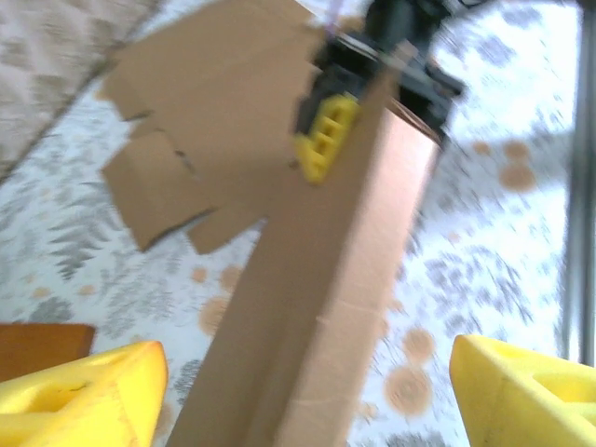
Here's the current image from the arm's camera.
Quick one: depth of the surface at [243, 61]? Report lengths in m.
0.560 meters from the camera.
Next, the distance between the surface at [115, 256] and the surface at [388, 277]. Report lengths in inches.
13.8 inches or so.
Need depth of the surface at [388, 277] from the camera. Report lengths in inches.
Around 7.8 inches.
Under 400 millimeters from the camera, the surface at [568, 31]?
no
